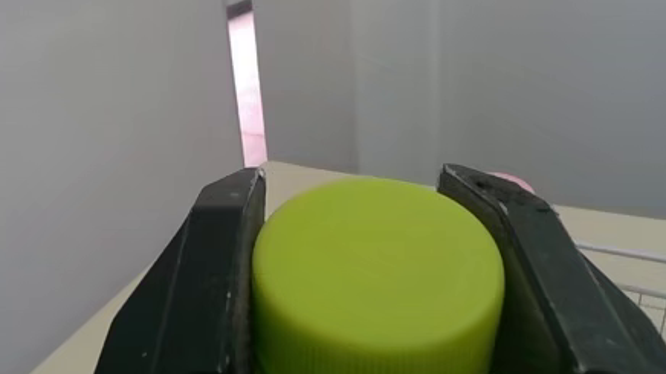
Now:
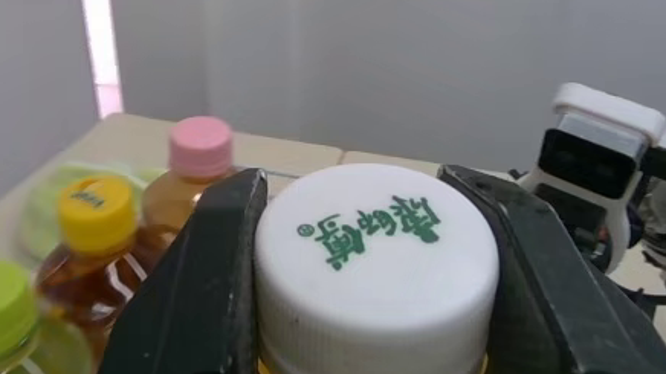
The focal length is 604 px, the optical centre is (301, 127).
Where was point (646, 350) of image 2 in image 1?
on the gripper
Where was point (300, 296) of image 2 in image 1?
moved
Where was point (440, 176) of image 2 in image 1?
on the gripper
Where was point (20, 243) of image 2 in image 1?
hidden
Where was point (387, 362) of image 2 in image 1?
moved
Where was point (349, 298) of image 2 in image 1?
moved
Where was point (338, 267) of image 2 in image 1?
moved
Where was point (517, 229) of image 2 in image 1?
on the gripper
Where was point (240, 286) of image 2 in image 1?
on the gripper
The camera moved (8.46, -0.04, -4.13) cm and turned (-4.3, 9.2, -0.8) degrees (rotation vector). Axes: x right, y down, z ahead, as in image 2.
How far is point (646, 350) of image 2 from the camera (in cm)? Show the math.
In image 1: it moves with the camera, so can't triangulate
Depth by eye ≈ 6.0 cm
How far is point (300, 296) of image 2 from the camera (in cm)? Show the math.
In image 1: it moved, so can't triangulate
Depth by eye ≈ 6.9 cm
